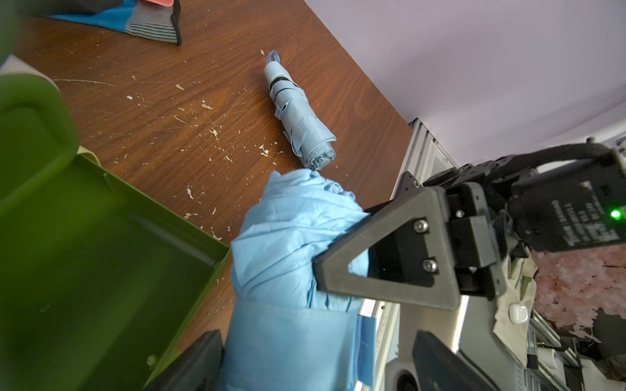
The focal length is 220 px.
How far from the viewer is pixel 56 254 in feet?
0.59

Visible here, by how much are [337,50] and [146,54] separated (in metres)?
0.40

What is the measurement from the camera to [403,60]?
0.50 metres

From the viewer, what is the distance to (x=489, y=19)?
1.332 ft

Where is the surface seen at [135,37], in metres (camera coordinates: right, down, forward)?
(-0.221, -0.204, 0.273)

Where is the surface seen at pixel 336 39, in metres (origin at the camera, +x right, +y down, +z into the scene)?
(0.054, -0.388, 0.526)

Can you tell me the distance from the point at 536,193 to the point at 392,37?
47.6 cm

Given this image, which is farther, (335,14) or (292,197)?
(335,14)

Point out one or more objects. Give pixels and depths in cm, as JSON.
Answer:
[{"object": "cloth", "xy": [294, 237], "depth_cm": 9.5}]

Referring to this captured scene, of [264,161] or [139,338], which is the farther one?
[264,161]

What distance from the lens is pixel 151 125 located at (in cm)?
25.3

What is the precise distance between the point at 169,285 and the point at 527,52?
680 millimetres

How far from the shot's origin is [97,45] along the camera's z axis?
0.25 metres

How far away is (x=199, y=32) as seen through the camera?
1.070 ft

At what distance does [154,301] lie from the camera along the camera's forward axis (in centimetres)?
20.5

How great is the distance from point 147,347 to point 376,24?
64.0 centimetres

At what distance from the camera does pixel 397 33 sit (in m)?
0.47

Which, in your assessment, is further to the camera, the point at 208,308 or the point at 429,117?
the point at 429,117
